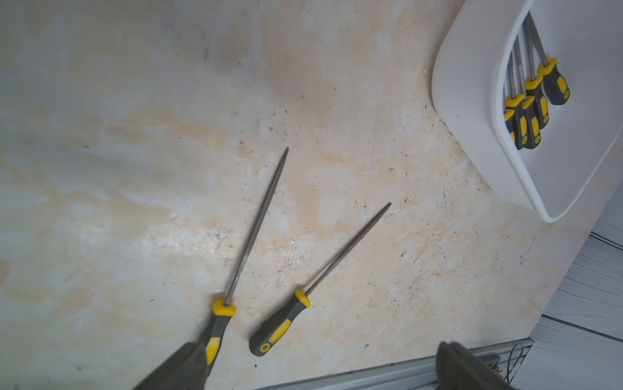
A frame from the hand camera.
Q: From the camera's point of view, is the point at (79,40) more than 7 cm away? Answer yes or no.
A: yes
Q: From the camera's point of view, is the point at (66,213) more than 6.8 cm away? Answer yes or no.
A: yes
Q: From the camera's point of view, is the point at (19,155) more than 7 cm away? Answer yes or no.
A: yes
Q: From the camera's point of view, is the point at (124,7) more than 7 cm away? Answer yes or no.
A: yes
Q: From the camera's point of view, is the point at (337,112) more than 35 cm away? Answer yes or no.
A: no
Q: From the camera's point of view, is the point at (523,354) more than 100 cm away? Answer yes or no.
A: no
